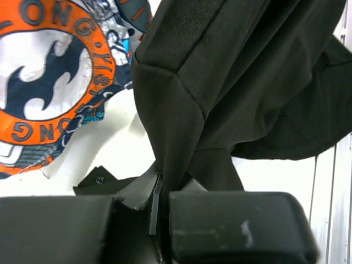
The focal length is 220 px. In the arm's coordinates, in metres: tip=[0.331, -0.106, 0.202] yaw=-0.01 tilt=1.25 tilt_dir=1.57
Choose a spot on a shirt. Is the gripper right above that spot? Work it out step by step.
Shirt: pixel (181, 137)
Spot straight below the gripper: (180, 191)
Error right in the picture ~ 0.010 m
Error up in the picture ~ -0.003 m
Picture right, in the arm's axes = (cos(yaw), sin(yaw)) = (cos(-0.01), sin(-0.01)) = (1.000, -0.010)
Picture up, in the arm's axes = (-sin(yaw), cos(yaw)) = (0.010, 1.000)
Move = error right * picture right + error up * picture up = 0.010 * (1.000, -0.010) + (-0.003) * (0.010, 1.000) = (0.010, -0.003) m
Target = tip + move = (0.331, -0.106) + (0.010, -0.003) = (0.341, -0.109) m
Length of the move = sqrt(0.010**2 + (-0.003)**2) = 0.010 m
Lined up (within 0.02 m)? 0.010 < 0.02, so yes
